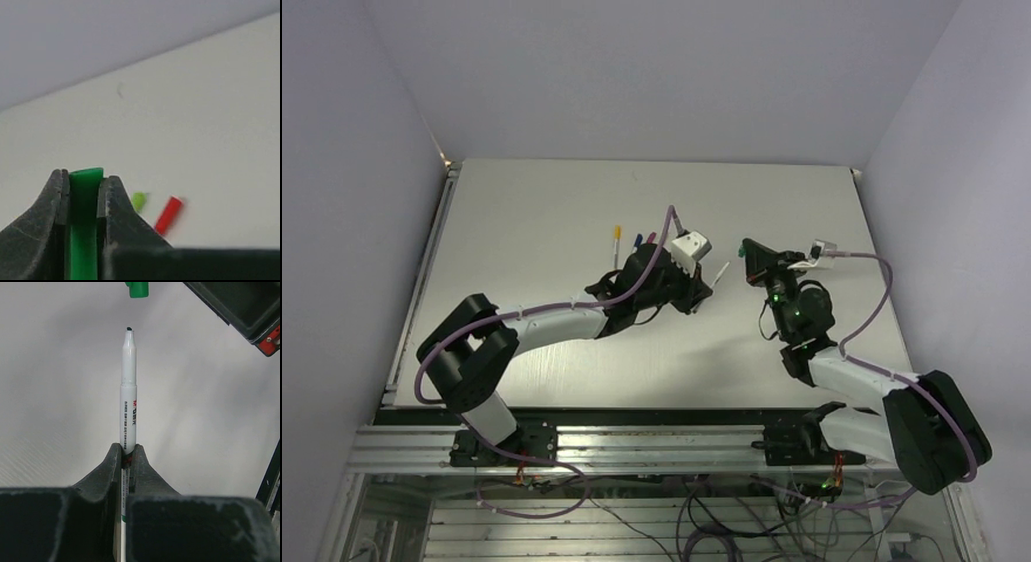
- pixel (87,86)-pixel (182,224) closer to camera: pixel (182,224)
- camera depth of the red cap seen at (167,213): 41.4 cm
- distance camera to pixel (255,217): 37.4 cm
